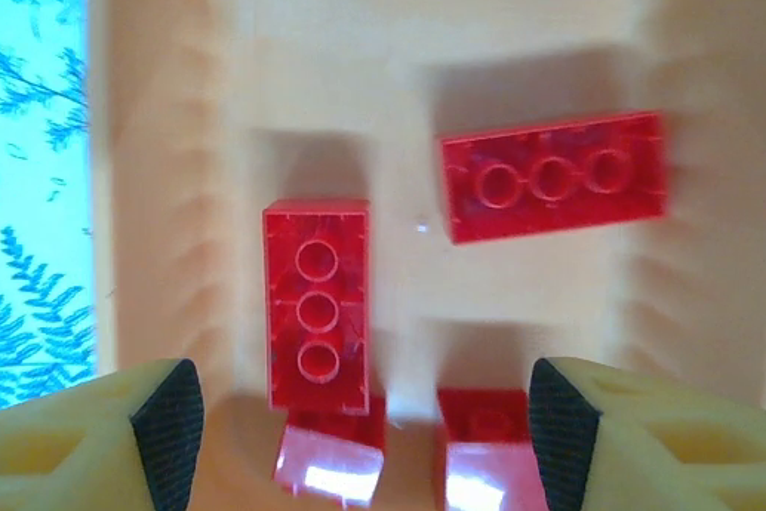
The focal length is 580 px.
The lateral move that lines the hand up with the red lego at column 587, row 172 is 6.5 cm right.
The z-distance from the camera to the red lego at column 587, row 172 is 16.6 cm.
